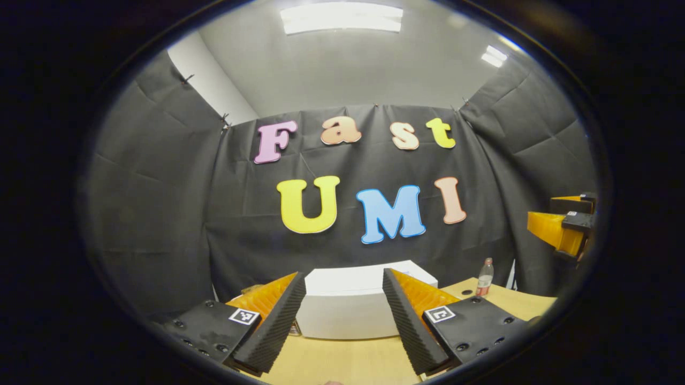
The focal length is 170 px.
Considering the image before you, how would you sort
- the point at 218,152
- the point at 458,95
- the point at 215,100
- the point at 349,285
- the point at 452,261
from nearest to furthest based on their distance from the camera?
the point at 349,285, the point at 452,261, the point at 218,152, the point at 215,100, the point at 458,95

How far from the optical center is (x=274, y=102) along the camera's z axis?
7.184 ft

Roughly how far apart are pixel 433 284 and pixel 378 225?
1.726 ft

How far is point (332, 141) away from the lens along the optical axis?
1.041 meters

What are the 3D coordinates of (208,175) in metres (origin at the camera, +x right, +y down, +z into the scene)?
(-0.876, -0.153, 0.855)

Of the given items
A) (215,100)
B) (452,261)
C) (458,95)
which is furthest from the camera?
(458,95)

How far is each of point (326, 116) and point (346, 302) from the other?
1.255 meters

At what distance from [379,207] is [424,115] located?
0.952 m

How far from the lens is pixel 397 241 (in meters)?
0.847

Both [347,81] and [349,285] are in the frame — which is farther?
[347,81]

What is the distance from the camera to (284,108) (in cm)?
234.3

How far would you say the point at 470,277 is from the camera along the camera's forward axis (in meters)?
0.686

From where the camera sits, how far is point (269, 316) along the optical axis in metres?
0.067

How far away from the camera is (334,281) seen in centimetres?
53.0

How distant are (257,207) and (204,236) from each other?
417 mm

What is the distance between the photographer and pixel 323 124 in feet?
3.605

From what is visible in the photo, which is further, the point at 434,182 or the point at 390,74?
the point at 390,74

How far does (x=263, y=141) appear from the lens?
3.417 ft

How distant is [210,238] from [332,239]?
2.441ft

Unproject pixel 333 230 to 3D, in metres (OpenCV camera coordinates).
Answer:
(-0.053, 0.205, 0.876)

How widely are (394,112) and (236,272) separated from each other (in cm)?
165.6

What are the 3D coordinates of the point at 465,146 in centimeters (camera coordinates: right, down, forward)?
(92.7, -42.1, 99.6)

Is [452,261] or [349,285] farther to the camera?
[452,261]
